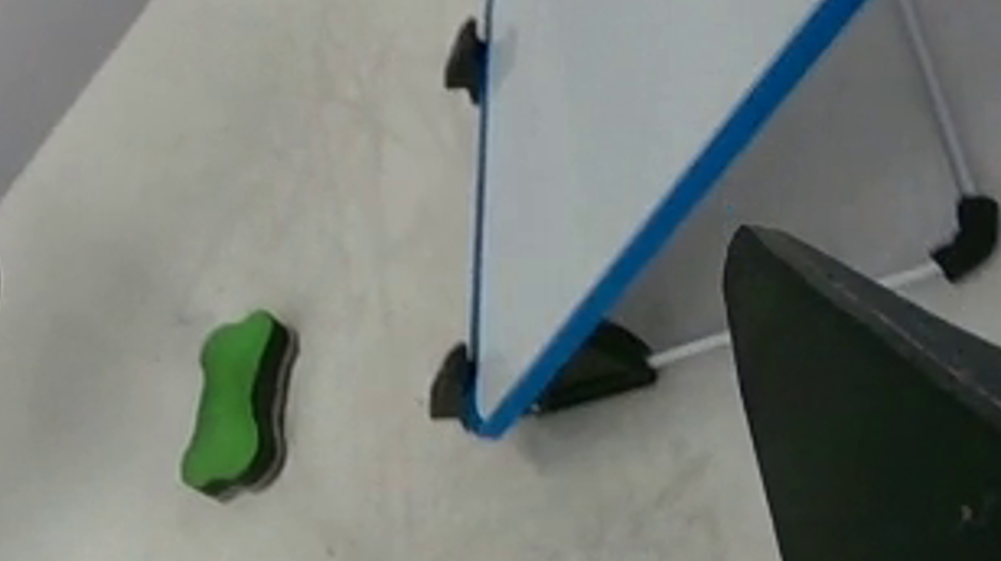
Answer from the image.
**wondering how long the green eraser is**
Roughly 75 mm

